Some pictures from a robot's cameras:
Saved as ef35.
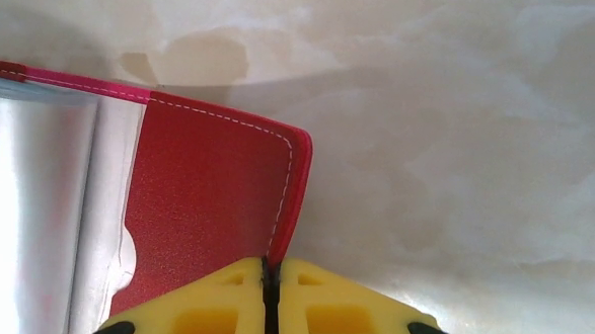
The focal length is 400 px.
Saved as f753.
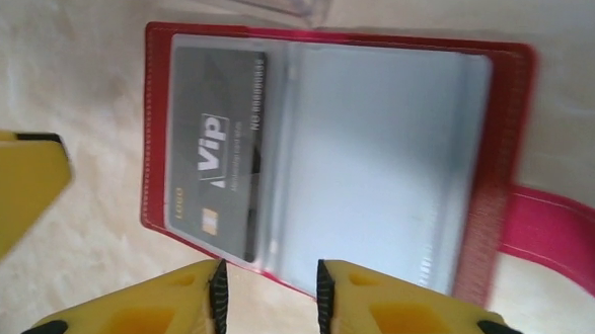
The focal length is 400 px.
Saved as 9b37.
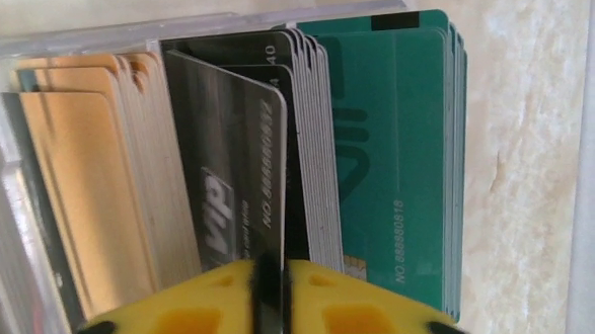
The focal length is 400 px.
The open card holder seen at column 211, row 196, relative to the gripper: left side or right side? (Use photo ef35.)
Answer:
Left
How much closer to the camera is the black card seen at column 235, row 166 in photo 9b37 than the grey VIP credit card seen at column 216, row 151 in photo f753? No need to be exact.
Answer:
0.08 m
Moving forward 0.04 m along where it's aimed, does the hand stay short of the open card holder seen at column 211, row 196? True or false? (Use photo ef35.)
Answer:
False
